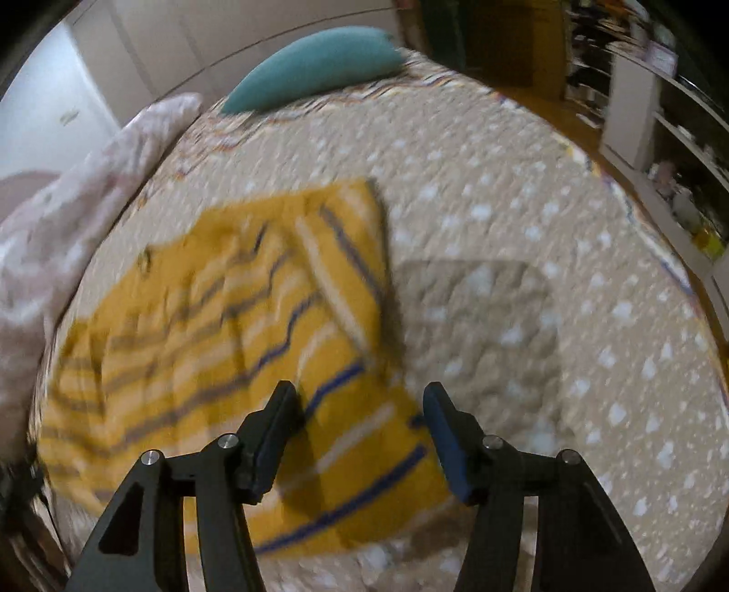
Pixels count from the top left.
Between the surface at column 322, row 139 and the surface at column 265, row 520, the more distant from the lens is the surface at column 322, row 139.
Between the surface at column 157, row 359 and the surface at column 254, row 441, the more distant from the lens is the surface at column 157, row 359.
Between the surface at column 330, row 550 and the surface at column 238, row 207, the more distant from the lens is the surface at column 238, row 207.
